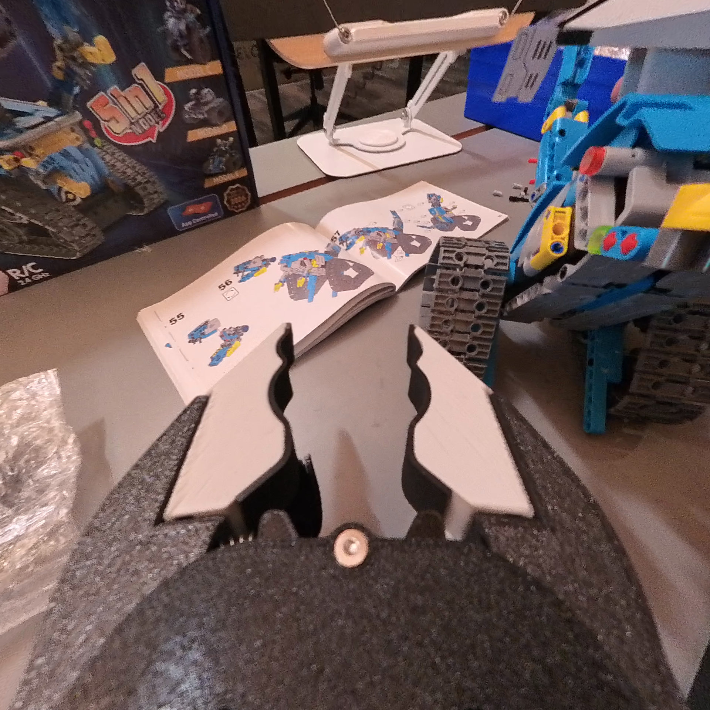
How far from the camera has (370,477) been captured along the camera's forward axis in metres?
0.175

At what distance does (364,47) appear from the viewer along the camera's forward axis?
0.298m

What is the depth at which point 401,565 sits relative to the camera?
4.9 centimetres

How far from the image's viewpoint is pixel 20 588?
0.131 meters

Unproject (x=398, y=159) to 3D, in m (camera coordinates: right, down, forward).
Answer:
(0.063, -0.283, 0.431)

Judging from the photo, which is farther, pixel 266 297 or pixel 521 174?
pixel 521 174

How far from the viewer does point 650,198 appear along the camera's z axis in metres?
0.090

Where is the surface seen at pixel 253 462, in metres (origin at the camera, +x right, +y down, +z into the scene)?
(-0.024, 0.025, 0.071)

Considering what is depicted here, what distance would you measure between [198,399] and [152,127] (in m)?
0.293

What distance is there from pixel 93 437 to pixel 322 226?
265 millimetres

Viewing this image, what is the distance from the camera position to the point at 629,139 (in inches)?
3.83

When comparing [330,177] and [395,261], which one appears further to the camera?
[330,177]

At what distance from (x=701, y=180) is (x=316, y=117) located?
260.7cm

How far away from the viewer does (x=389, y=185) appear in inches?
15.48

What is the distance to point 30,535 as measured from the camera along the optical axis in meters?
0.133

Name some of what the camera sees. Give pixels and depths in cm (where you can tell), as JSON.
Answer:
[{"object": "grey table", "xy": [345, 384], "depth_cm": 21.3}, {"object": "track", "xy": [465, 299], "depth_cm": 16.8}, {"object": "crumpled clear bag", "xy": [30, 461]}, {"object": "open instruction booklet", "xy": [307, 276], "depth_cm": 24.7}]

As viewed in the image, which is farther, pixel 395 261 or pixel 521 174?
pixel 521 174

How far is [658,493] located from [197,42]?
44.1 cm
